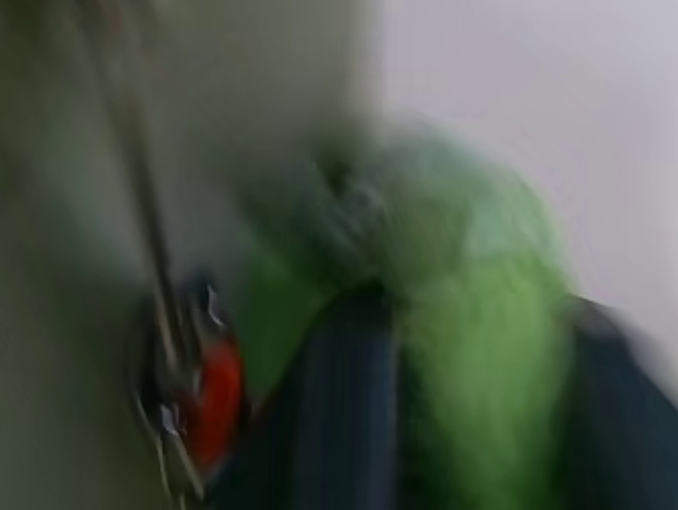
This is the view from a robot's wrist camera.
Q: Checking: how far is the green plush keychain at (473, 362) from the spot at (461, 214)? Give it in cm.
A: 1.4 centimeters
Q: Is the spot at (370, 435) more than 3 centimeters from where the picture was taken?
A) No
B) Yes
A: B)
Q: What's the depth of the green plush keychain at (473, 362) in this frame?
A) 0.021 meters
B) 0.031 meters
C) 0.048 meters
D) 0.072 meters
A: D)
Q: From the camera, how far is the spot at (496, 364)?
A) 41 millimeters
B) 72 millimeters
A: B)
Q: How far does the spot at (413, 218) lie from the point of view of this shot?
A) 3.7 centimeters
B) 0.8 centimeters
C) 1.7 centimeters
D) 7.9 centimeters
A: D)
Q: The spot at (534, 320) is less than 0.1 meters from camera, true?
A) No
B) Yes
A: B)
